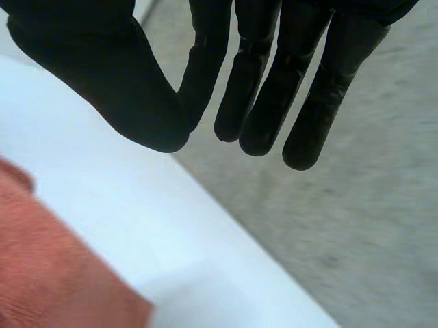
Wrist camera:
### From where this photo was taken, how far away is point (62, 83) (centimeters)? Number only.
68.0

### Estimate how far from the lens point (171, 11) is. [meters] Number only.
0.751

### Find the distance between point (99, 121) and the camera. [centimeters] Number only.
61.4

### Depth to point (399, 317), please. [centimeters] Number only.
40.9

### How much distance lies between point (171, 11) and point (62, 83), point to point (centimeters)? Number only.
35.4

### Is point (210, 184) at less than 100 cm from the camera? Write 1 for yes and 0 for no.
1

